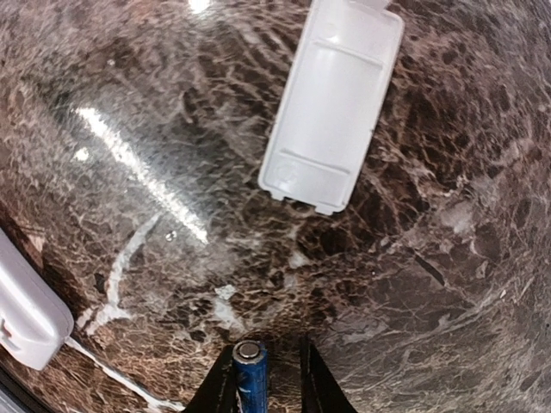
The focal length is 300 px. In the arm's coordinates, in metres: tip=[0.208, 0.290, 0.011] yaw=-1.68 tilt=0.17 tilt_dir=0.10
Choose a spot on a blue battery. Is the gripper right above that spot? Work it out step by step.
Blue battery: pixel (250, 353)
Going straight down, the gripper lands at: (268, 356)
Error right in the picture: about -0.005 m
Error up in the picture: about 0.010 m
Picture right, in the arm's axes = (cos(yaw), sin(yaw)) = (cos(-1.68), sin(-1.68)) = (-0.109, -0.994)
Picture up, in the arm's axes = (-sin(yaw), cos(yaw)) = (0.994, -0.109)
Move = error right * picture right + error up * picture up = -0.005 * (-0.109, -0.994) + 0.010 * (0.994, -0.109) = (0.010, 0.004) m
New position = tip + move = (0.208, 0.290) + (0.010, 0.004) = (0.218, 0.294) m
Length of the move = sqrt(0.010^2 + 0.004^2) = 0.011 m
Lined up (within 0.02 m)? 0.011 < 0.02, so yes
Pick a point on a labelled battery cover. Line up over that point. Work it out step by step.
Labelled battery cover: pixel (341, 70)
Going straight down, the gripper lands at: (268, 356)
Error right in the picture: about 0.019 m
Error up in the picture: about 0.090 m
Picture right, in the arm's axes = (cos(yaw), sin(yaw)) = (cos(-1.68), sin(-1.68)) = (-0.109, -0.994)
Picture up, in the arm's axes = (-sin(yaw), cos(yaw)) = (0.994, -0.109)
Move = error right * picture right + error up * picture up = 0.019 * (-0.109, -0.994) + 0.090 * (0.994, -0.109) = (0.087, -0.029) m
New position = tip + move = (0.208, 0.290) + (0.087, -0.029) = (0.295, 0.261) m
Length of the move = sqrt(0.087^2 + (-0.029)^2) = 0.092 m
Lined up to begin with (within 0.02 m)? 0.092 >= 0.02, so no
